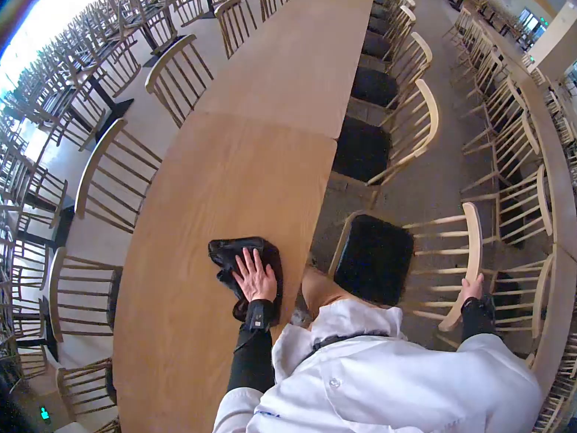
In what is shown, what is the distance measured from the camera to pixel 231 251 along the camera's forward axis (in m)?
0.654

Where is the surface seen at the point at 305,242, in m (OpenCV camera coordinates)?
(0.048, 0.076, 0.663)

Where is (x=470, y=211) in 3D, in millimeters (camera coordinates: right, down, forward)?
(611, -19, 591)

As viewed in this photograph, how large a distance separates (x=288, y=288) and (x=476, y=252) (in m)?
0.626

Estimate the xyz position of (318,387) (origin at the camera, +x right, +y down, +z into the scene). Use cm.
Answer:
(3.2, 21.5, 22.6)

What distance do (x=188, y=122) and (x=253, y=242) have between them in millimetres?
740

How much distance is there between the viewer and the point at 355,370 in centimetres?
23.2

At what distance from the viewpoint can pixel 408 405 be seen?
0.144 meters

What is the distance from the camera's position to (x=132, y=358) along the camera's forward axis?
0.561m

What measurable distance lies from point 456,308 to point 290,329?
20.17 inches

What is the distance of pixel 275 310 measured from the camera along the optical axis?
0.623m

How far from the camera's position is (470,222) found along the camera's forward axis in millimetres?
589

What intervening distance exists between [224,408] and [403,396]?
25.3cm

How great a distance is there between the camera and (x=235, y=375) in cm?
36.8

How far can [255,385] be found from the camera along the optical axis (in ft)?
1.214

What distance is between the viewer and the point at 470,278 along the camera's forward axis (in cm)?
53.7
